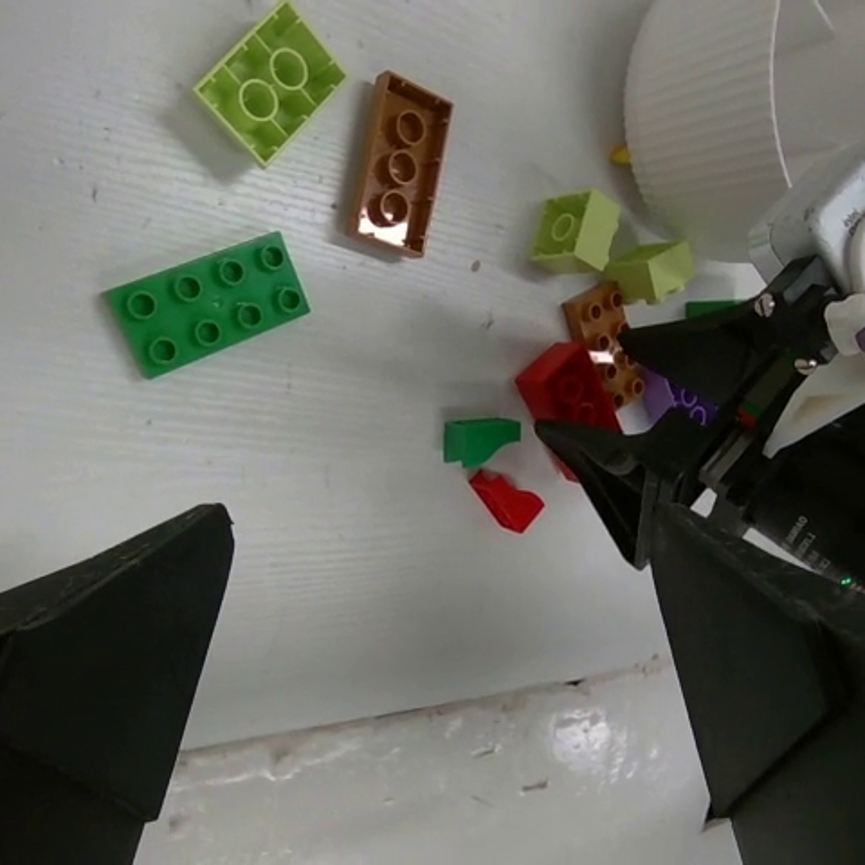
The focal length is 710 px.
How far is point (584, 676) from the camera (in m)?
0.397
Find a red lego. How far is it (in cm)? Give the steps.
Position in the image: (516, 509)
Opposite edges: (470, 483), (535, 519)
Apparent span = √((535 - 470)² + (519 - 483)²) = 74 px
Actual span ≈ 3.6 cm
Distance from the camera = focal length × actual span / apparent span = 710 × 3.6 / 74 = 34.5 cm
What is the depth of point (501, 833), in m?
0.370
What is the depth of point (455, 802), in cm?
34.9
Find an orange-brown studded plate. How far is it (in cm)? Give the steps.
Position in the image: (399, 172)
Opposite edges: (382, 245), (417, 84)
Apparent span = √((417 - 382)² + (245 - 84)²) = 165 px
Actual span ≈ 6.3 cm
Distance from the camera = focal length × actual span / apparent span = 710 × 6.3 / 165 = 27.1 cm
